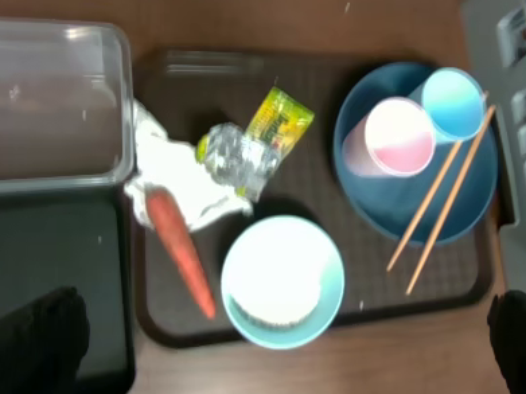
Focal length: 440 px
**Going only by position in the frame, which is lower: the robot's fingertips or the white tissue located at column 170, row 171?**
The robot's fingertips

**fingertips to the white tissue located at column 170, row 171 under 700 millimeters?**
Yes

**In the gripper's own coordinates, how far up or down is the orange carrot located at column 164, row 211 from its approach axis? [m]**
Down 0.153 meters

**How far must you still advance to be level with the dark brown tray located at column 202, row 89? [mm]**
386 millimeters

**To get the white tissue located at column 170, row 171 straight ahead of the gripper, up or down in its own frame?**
Down

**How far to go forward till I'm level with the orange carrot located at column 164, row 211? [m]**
0.276 meters

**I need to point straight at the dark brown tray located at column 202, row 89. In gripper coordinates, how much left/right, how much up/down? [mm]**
Left 94 millimeters, down 68 millimeters

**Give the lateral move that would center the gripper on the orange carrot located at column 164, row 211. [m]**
Left 0.117 meters

